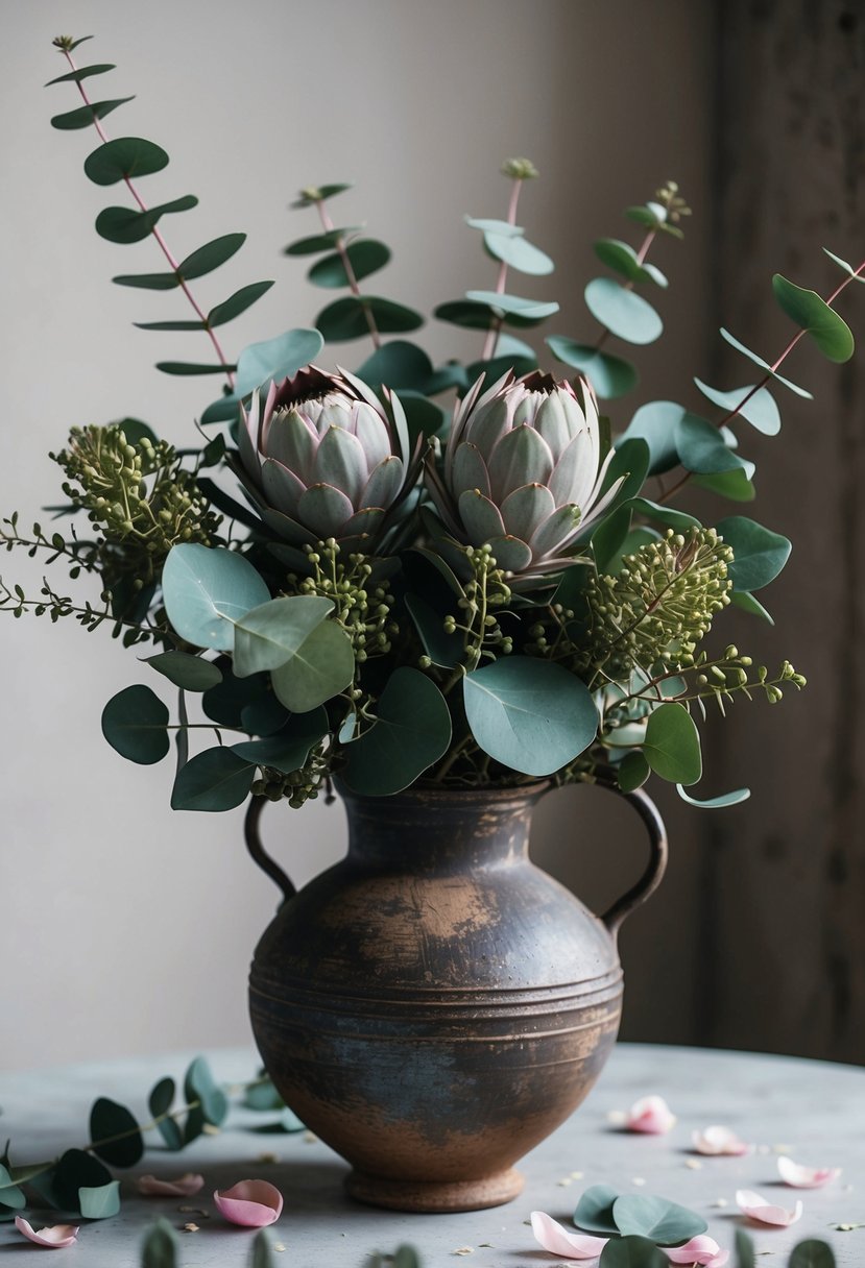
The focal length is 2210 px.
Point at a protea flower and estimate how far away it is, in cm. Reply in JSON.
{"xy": [524, 471], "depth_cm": 122.2}
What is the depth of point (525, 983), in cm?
127.4
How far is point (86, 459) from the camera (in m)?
1.240
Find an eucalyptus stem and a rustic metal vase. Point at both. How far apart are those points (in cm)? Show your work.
Eucalyptus stem: pixel (158, 236), depth ≈ 136.0 cm
Rustic metal vase: pixel (436, 993), depth ≈ 125.8 cm
Difference in the image plane ≈ 48.0 cm
Depth difference = 136.0 - 125.8 = 10.2 cm
Distance = sqrt(difference in the image plane^2 + depth difference^2) = sqrt(48.0^2 + 10.2^2) = 49.1 cm
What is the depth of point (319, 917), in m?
1.302
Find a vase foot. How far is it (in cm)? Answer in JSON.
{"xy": [435, 1192], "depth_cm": 132.0}
